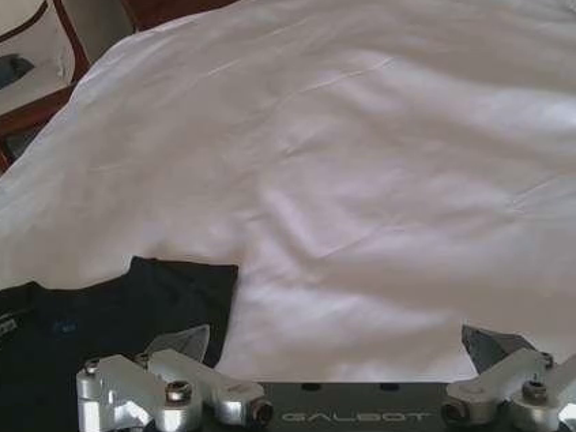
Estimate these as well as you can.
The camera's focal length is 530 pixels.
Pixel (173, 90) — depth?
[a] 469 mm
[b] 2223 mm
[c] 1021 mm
c
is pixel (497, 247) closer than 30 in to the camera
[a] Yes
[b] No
a
